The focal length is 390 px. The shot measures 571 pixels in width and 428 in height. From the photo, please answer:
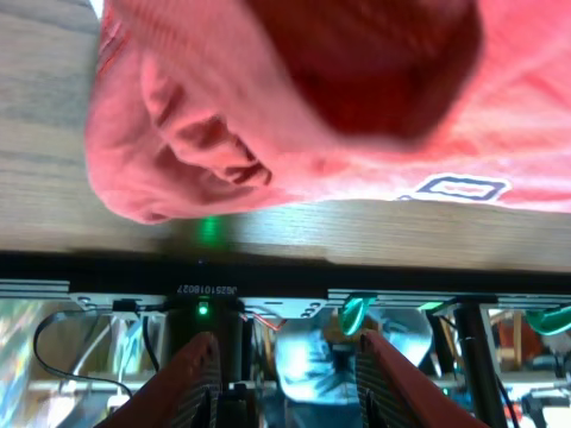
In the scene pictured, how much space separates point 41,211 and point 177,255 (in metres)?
0.098

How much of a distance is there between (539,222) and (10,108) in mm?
306

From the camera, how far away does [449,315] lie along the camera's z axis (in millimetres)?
385

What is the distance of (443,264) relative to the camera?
1.086 ft

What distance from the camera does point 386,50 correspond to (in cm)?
12.1

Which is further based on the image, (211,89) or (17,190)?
(17,190)

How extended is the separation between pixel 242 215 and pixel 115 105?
0.121 m

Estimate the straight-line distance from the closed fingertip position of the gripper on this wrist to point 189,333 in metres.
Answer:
0.229

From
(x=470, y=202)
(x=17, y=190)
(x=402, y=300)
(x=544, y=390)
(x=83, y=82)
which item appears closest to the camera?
(x=83, y=82)

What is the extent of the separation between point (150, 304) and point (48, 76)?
206 millimetres

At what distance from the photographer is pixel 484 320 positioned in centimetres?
35.8

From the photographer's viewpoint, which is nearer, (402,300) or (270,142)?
(270,142)

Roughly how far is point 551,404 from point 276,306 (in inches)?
65.09

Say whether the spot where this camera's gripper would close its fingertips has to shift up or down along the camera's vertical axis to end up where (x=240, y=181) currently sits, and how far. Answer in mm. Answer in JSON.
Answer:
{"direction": "up", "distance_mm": 47}

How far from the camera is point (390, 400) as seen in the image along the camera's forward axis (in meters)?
0.068

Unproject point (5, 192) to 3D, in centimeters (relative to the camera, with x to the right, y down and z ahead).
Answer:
(-15.2, -1.2, 20.9)

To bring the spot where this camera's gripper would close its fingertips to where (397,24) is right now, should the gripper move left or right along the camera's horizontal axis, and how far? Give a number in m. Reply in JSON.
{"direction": "right", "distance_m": 0.034}

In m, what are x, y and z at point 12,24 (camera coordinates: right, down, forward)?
(-0.085, -0.059, 0.120)

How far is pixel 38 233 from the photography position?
10.07 inches

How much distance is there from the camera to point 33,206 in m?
0.223

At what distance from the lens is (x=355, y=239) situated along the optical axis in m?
0.277

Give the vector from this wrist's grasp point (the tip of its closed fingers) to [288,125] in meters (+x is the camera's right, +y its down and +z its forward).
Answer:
(0.001, -0.063, 0.032)

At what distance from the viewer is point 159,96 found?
0.123 metres

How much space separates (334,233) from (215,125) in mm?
154

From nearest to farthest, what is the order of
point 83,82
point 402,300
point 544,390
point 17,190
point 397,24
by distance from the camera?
point 397,24 < point 83,82 < point 17,190 < point 402,300 < point 544,390

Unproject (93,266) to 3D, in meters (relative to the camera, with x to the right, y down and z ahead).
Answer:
(-0.148, 0.041, 0.297)
